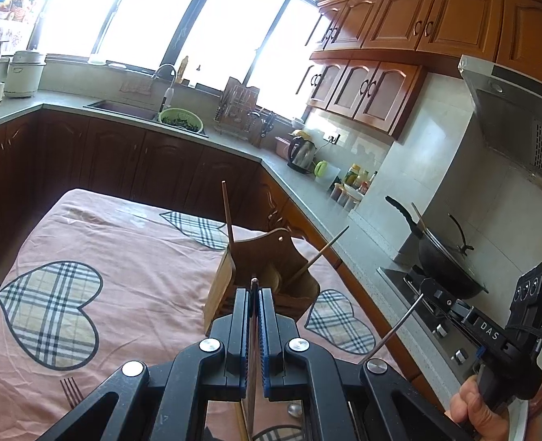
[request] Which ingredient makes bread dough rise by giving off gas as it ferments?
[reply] Yeast
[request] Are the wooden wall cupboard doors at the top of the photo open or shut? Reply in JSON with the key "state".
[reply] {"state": "shut"}
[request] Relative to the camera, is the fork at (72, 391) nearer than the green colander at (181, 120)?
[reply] yes
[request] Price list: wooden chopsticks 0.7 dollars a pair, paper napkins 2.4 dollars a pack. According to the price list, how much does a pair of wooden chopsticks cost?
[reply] 0.7 dollars
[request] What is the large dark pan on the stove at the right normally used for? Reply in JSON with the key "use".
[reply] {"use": "frying or stir-frying food"}
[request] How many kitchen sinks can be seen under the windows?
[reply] One sink
